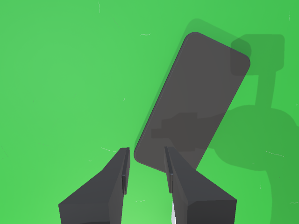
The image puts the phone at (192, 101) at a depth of 22.6 cm.
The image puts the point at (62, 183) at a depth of 25.2 cm.
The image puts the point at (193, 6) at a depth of 21.3 cm.
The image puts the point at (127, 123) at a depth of 23.8 cm.
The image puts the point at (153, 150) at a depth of 23.7 cm.
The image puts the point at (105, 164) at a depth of 24.8 cm.
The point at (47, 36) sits 21.5 cm from the camera.
